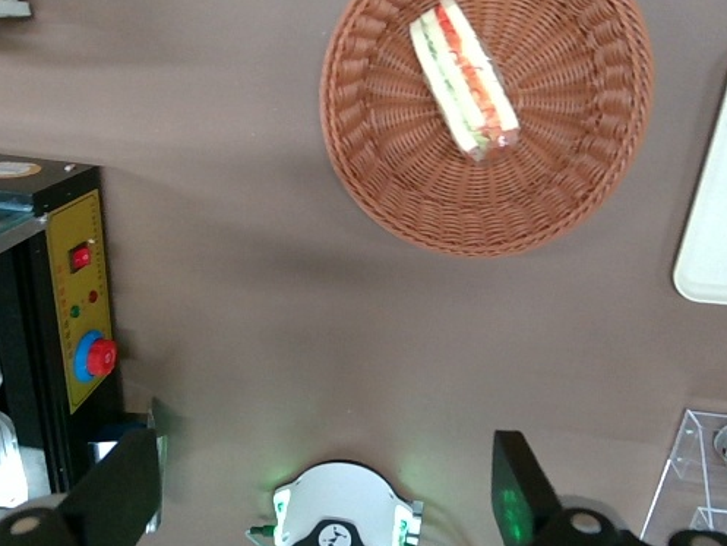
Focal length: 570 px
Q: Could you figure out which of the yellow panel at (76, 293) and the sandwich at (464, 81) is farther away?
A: the yellow panel
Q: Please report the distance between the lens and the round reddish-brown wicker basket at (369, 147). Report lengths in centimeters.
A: about 56.6 centimeters
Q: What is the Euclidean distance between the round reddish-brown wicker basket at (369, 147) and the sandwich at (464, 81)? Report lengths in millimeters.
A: about 138 millimeters
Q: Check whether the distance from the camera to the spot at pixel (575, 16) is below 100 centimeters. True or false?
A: true
